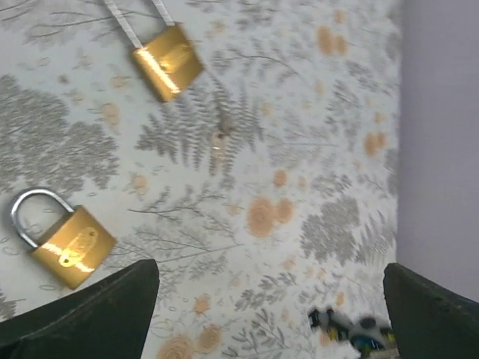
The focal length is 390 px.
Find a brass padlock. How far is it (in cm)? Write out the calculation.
Pixel: (77, 244)
Edge pixels: (19, 193), (95, 269)
Size in the image = √((95 - 19)² + (269 - 193)²) = 107 px
Actual size ≈ 7.1 cm
Depth = focal length × actual size / size in the image = 390 × 7.1 / 107 = 25.9 cm
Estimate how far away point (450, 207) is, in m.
0.68
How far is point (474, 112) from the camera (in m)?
0.65
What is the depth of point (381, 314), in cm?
68.4
